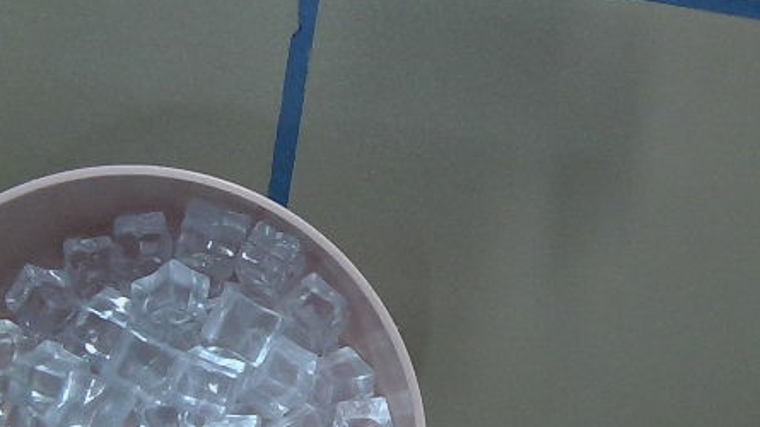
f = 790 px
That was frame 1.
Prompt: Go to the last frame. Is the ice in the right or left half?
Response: Left.

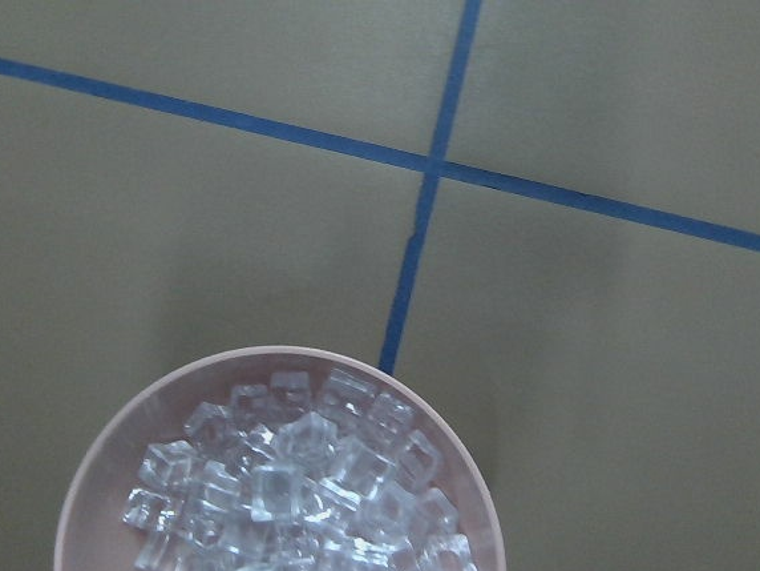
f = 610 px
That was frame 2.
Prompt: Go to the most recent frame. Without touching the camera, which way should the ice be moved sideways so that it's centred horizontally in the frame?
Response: Right.

